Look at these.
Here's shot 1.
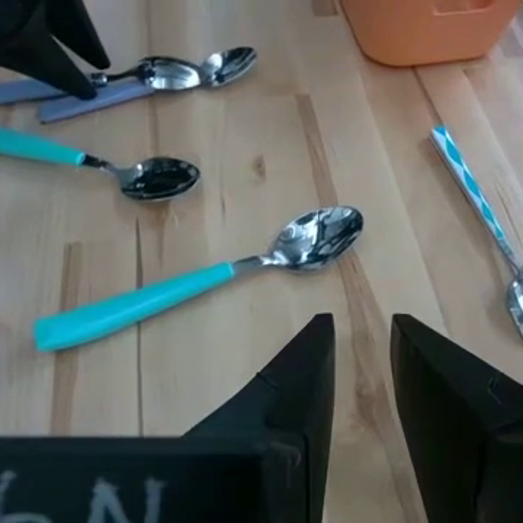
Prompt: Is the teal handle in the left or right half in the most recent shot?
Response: left

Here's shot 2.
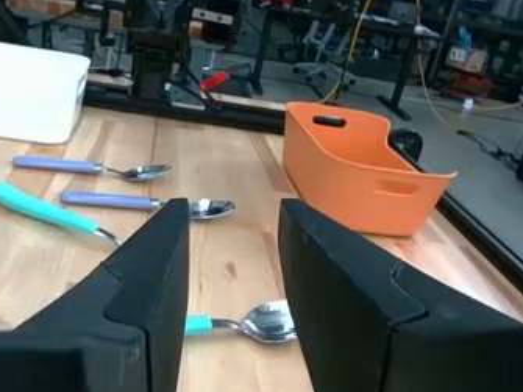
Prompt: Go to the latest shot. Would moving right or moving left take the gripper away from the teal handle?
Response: right

